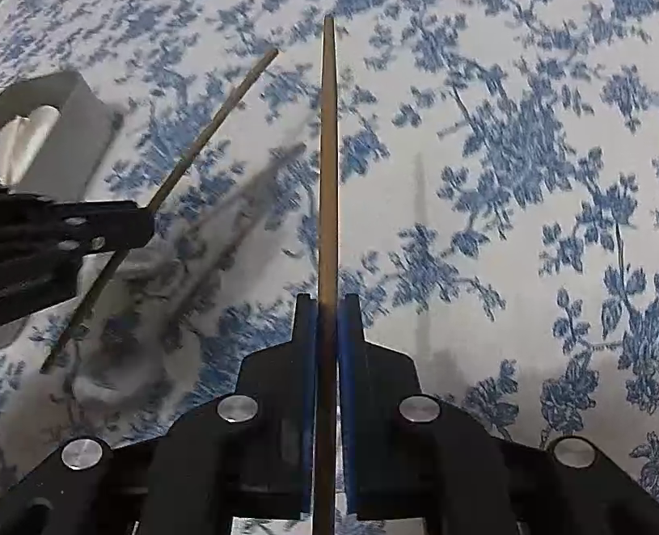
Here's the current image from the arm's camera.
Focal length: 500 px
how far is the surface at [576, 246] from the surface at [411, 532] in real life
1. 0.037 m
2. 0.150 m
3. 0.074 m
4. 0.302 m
2
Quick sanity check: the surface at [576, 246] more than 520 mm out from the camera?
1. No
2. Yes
1
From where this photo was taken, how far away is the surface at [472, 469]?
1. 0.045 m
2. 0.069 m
2
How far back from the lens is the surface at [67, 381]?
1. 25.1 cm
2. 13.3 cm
1
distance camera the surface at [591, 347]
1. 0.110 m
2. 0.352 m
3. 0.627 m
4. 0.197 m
4
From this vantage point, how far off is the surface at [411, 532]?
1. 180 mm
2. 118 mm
1
